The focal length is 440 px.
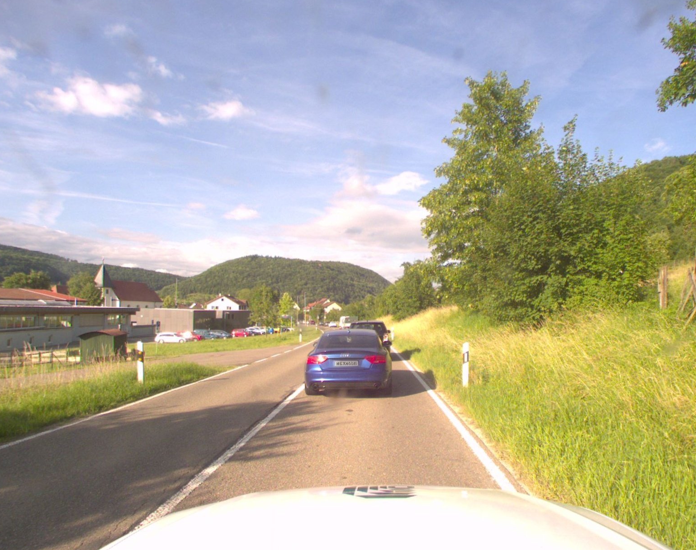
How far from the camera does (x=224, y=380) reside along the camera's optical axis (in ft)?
38.7

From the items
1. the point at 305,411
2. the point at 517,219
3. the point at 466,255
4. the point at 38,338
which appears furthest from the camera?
the point at 38,338

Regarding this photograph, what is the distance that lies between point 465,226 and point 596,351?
51.7ft

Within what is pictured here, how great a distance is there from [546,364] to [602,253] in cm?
807

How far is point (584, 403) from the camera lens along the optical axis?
599cm

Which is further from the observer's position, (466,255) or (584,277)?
(466,255)

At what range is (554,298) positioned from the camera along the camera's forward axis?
16192 mm

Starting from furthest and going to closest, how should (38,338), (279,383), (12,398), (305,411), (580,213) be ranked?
(38,338) → (580,213) → (279,383) → (12,398) → (305,411)

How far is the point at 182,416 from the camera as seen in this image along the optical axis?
709cm

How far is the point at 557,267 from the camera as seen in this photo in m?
15.8

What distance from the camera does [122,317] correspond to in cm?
7198

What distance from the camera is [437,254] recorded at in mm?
26580

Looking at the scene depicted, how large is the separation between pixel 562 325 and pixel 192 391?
965cm

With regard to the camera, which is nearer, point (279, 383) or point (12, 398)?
point (12, 398)

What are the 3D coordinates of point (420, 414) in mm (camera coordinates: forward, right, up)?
(7021, 1224, -2280)

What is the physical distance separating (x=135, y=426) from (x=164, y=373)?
202 inches

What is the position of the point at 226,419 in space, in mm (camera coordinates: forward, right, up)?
(6826, -1873, -2259)

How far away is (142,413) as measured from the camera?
24.5 ft

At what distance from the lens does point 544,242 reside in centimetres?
1560

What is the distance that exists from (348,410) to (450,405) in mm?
1845

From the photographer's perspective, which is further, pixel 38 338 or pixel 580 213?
pixel 38 338

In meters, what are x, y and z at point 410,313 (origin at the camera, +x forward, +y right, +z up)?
(56.31, 8.42, -5.05)

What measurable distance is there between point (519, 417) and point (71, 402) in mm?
7503
